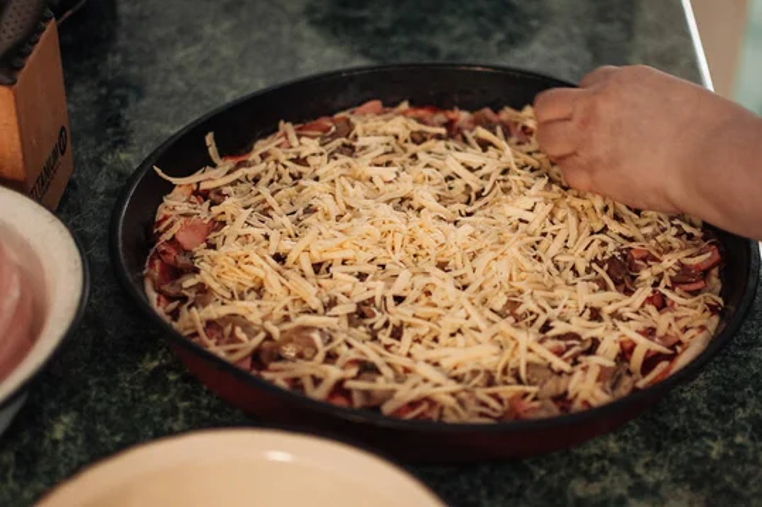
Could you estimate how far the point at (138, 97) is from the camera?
110.6 cm.
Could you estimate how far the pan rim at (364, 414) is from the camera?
75.1 cm.
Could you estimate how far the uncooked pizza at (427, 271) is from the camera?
87.2 cm.
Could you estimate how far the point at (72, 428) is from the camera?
83.2 cm.
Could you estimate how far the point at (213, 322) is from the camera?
84.6 cm.
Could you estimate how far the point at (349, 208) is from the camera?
92.7 cm.
